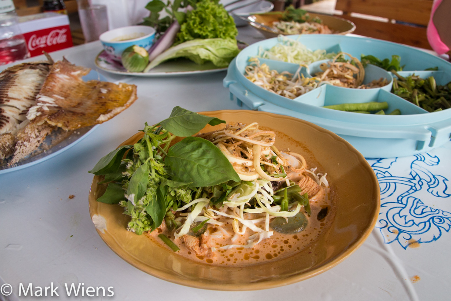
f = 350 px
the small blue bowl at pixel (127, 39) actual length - 0.088 m
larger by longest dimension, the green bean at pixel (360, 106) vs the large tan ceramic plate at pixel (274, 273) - The large tan ceramic plate
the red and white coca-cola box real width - 0.108 m
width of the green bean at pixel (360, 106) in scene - 0.009 m
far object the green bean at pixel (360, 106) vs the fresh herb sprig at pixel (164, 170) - The green bean
